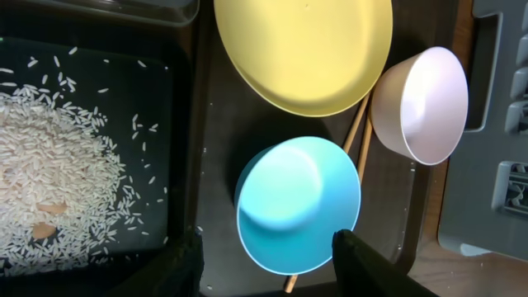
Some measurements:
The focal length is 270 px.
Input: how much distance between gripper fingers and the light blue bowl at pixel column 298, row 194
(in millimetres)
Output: 177 millimetres
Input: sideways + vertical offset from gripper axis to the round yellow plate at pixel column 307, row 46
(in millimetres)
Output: 40 millimetres right and 47 millimetres up
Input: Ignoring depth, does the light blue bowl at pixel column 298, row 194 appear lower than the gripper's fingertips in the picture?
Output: no
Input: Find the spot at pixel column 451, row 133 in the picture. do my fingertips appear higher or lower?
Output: lower
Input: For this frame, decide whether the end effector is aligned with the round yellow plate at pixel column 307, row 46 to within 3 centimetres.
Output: no
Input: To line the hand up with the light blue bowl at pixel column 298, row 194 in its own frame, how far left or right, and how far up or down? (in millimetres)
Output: 32 millimetres right and 87 millimetres down
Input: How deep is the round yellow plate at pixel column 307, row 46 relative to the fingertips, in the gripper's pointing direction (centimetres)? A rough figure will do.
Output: 21 centimetres
